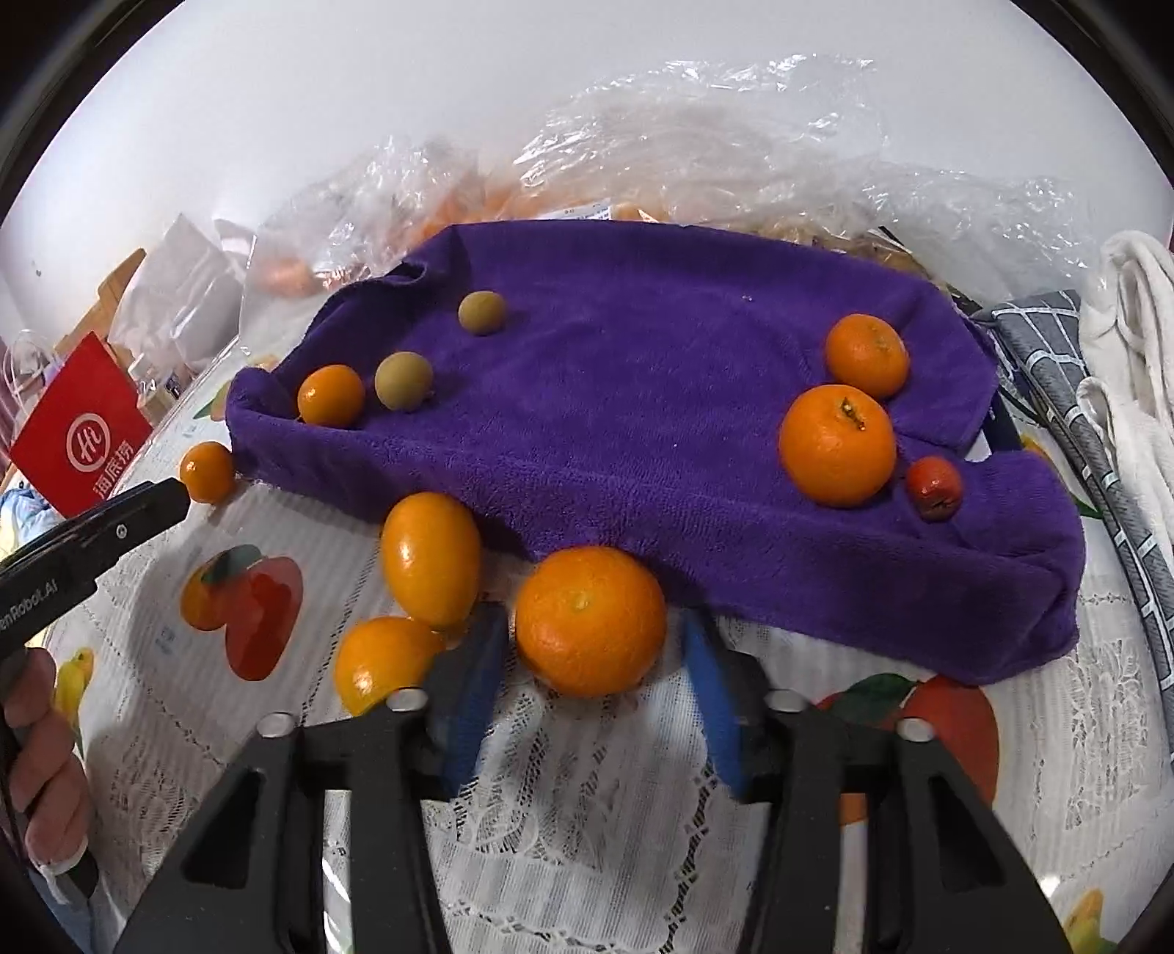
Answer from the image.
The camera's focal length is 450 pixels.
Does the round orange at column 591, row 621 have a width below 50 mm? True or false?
true

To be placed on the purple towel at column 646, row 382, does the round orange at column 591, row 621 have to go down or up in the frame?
up

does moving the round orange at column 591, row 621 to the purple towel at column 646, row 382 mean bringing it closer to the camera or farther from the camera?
farther

